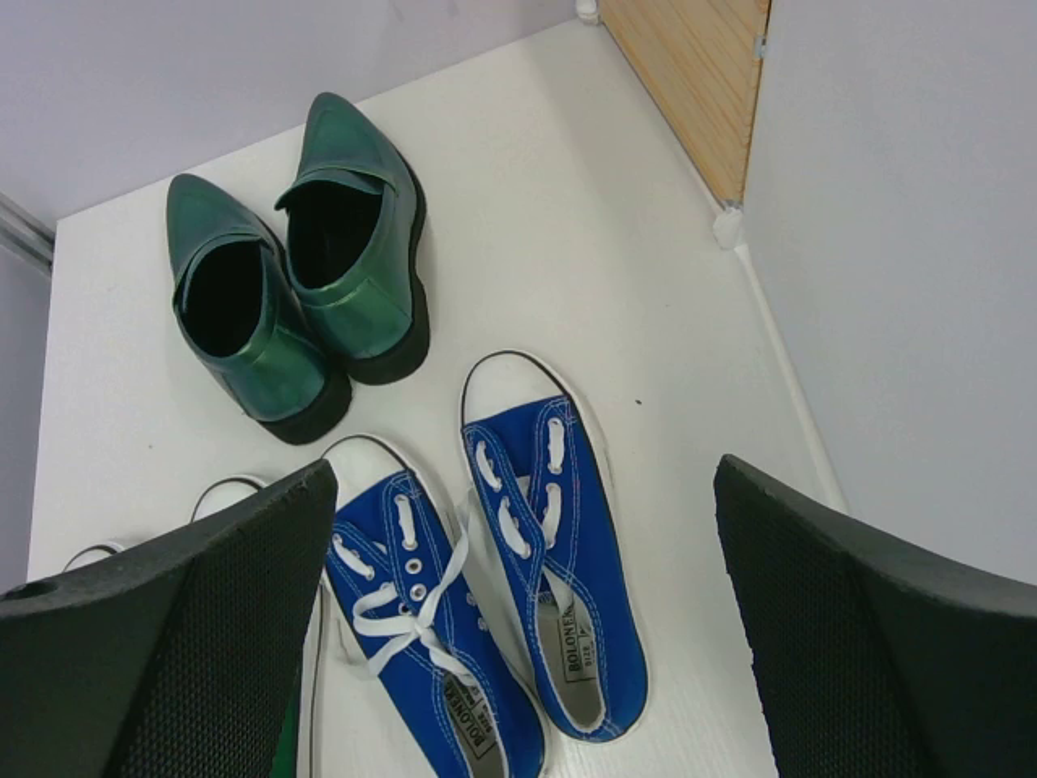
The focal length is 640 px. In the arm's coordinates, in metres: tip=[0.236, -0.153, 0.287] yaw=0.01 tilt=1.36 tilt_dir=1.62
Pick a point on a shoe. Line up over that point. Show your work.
Shoe: at (354, 201)
Spot straight below the gripper: (600, 610)
Error right in the picture: about -0.171 m
Error up in the picture: about 0.305 m
Picture right, in the arm's axes = (cos(yaw), sin(yaw)) = (cos(0.01), sin(0.01)) = (1.000, 0.010)
Picture up, in the arm's axes = (-sin(yaw), cos(yaw)) = (-0.010, 1.000)
Move = error right * picture right + error up * picture up = -0.171 * (1.000, 0.010) + 0.305 * (-0.010, 1.000) = (-0.174, 0.303) m
New position = tip + move = (0.236, -0.153) + (-0.174, 0.303) = (0.062, 0.150) m
Distance to move = sqrt((-0.174)^2 + 0.303^2) = 0.349 m
Lined up before moving (within 0.02 m)? 0.349 >= 0.02, so no
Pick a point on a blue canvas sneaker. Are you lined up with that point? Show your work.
Blue canvas sneaker: at (397, 551)
Spot straight below the gripper: (600, 610)
Error right in the picture: about -0.117 m
Error up in the picture: about 0.037 m
Picture right, in the arm's axes = (cos(yaw), sin(yaw)) = (cos(0.01), sin(0.01)) = (1.000, 0.010)
Picture up, in the arm's axes = (-sin(yaw), cos(yaw)) = (-0.010, 1.000)
Move = error right * picture right + error up * picture up = -0.117 * (1.000, 0.010) + 0.037 * (-0.010, 1.000) = (-0.117, 0.036) m
New position = tip + move = (0.236, -0.153) + (-0.117, 0.036) = (0.119, -0.117) m
Distance to move = sqrt((-0.117)^2 + 0.036^2) = 0.122 m
Lined up (within 0.02 m)? 0.122 >= 0.02, so no
